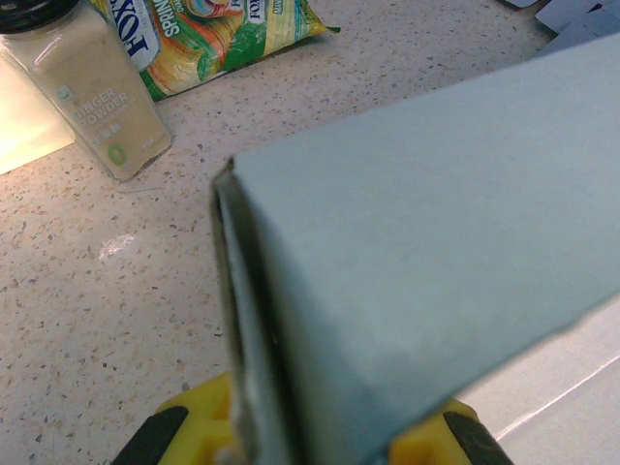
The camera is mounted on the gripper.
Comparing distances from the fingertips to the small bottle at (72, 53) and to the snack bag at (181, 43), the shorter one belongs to the small bottle.
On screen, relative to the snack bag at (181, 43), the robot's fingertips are lower.
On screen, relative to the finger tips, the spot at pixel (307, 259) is higher.
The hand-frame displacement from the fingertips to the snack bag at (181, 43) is 3.5 inches to the left, 2.8 inches up and 8.2 inches forward.
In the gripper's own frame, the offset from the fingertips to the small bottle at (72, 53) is 4.1 inches to the left, 2.7 inches up and 4.2 inches forward.
